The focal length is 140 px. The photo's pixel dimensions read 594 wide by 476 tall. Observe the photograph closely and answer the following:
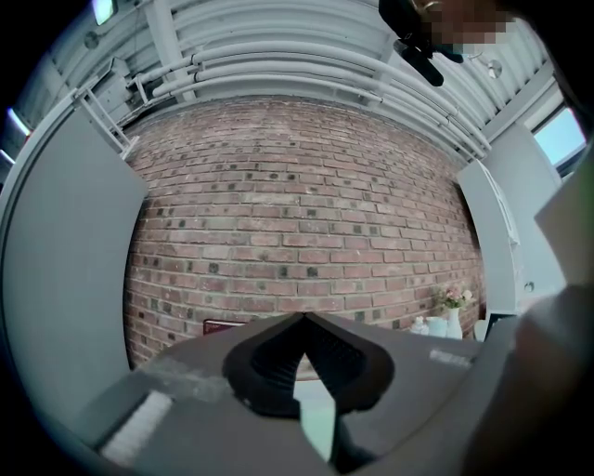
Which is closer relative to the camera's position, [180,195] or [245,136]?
[180,195]

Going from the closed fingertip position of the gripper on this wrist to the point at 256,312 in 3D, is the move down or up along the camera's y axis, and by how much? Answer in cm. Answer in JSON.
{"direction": "down", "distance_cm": 19.2}

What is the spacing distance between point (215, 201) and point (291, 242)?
367 millimetres

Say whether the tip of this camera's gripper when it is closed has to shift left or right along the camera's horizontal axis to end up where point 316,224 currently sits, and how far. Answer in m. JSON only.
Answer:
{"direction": "right", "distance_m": 0.054}

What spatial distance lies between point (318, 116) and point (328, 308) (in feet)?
3.698

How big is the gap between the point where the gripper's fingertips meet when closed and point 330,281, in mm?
403

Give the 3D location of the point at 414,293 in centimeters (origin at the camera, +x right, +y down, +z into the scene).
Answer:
(51.3, 23.7, 50.3)

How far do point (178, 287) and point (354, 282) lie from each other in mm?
665

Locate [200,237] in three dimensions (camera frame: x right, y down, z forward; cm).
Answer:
(-38.9, -1.2, 47.6)

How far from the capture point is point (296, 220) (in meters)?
0.538

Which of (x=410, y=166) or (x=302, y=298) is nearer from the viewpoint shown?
(x=302, y=298)

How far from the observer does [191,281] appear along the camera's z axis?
43.0 centimetres

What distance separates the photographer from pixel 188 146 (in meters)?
0.602

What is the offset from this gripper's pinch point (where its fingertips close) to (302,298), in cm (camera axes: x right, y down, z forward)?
(-0.1, 14.8, 35.0)

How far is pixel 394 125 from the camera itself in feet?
2.936

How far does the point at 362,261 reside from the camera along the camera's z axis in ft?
1.701

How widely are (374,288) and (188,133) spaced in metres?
1.363

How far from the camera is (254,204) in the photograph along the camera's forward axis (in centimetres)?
53.8

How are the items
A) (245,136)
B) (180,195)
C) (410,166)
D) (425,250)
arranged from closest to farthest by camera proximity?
(180,195)
(425,250)
(245,136)
(410,166)

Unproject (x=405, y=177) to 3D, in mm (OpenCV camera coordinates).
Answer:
(638, -386, 691)

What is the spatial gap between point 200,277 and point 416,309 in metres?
0.905

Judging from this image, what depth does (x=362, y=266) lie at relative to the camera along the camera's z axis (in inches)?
20.20

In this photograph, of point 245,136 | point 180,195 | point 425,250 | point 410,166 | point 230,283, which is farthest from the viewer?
point 410,166

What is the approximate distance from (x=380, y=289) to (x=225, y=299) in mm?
581

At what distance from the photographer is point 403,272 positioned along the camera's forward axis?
524 mm

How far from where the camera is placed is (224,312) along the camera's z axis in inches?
16.41
